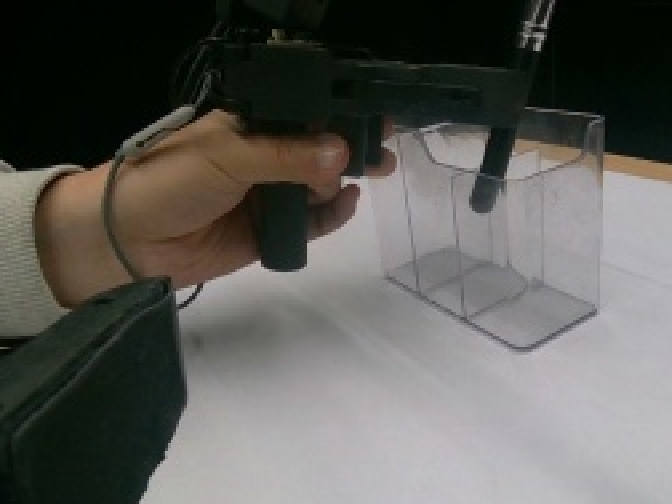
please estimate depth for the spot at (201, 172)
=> Estimated at 0.263 meters.
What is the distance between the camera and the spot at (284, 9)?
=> 0.251 meters or so.
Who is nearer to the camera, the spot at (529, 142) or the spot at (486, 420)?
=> The spot at (486, 420) is nearer.
